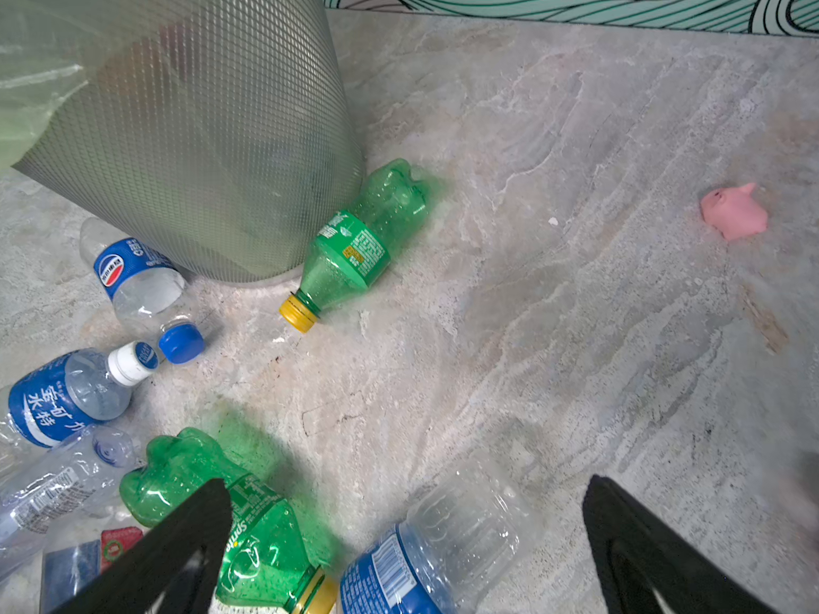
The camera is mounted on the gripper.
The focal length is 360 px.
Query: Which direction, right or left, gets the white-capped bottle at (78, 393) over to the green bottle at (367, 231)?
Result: right
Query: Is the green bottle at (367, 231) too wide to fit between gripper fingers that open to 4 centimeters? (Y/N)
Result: Y
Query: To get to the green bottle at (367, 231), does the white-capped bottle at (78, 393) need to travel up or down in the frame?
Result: up
